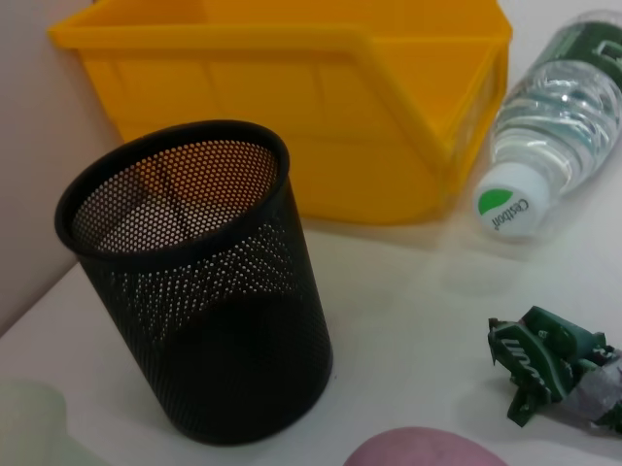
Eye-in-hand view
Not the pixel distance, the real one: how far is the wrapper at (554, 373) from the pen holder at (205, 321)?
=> 12.4 cm.
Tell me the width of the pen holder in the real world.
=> 7.6 cm.
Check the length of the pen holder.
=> 12.9 cm.
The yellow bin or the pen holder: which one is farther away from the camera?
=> The yellow bin.
